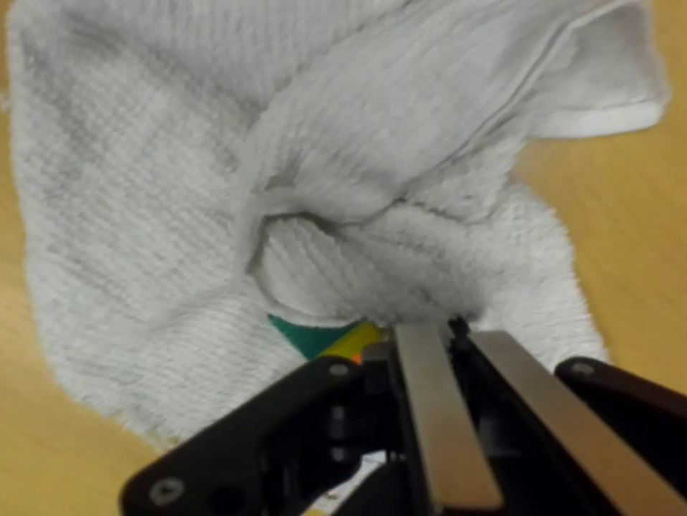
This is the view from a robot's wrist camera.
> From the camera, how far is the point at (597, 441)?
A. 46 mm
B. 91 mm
B.
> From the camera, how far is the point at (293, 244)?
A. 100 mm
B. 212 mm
B.
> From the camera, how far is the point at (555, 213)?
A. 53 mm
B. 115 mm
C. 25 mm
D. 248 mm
D.
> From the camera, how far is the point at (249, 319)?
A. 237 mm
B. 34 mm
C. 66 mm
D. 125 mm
A.
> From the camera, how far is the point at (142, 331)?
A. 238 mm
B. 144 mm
A.
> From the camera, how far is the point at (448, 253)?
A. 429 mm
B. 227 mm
B.
